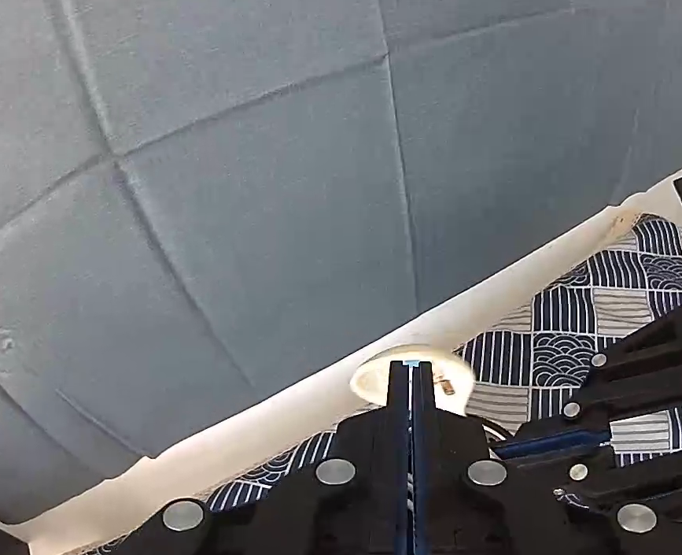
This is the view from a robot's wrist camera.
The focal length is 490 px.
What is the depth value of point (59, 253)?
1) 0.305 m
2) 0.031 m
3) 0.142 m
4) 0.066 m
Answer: 1) 0.305 m
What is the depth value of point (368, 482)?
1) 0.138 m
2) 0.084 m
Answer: 2) 0.084 m
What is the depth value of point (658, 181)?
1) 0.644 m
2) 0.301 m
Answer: 1) 0.644 m
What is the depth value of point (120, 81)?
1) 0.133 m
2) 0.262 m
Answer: 2) 0.262 m
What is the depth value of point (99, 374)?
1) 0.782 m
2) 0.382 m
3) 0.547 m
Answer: 2) 0.382 m
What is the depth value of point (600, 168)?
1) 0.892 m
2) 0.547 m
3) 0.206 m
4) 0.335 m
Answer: 2) 0.547 m
